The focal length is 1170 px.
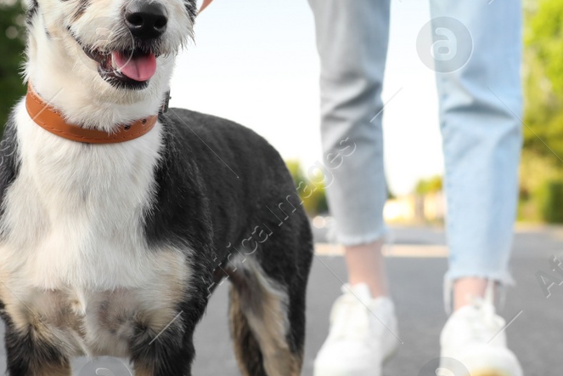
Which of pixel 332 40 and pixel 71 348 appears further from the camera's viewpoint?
pixel 332 40

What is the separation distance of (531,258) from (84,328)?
1529 centimetres

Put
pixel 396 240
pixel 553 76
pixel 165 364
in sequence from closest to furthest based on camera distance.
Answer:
pixel 165 364 → pixel 396 240 → pixel 553 76

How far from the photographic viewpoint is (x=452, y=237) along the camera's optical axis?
427 centimetres

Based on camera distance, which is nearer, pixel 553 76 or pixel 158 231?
pixel 158 231

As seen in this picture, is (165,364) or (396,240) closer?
(165,364)

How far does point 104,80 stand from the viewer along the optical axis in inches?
104

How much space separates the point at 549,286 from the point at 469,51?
7296 millimetres

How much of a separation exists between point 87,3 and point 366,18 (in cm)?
190

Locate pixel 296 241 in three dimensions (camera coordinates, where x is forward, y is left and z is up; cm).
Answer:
(352, -5, -16)

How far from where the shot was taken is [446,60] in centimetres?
436

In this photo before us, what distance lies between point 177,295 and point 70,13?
69 cm

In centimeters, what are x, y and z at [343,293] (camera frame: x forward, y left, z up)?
(483, -26, -44)

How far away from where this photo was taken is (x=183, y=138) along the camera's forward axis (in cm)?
302

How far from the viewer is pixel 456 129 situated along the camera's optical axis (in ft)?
14.3

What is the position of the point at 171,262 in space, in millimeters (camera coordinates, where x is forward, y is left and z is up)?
(2687, 253, -171)

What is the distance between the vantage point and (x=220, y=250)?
299 centimetres

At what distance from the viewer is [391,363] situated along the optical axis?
18.5 ft

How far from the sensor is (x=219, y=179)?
3135 millimetres

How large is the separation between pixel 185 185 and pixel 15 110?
1.55ft

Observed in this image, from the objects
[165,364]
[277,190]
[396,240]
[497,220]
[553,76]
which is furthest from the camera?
[553,76]

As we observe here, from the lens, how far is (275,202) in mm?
3541

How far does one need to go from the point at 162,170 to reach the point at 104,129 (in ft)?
0.57
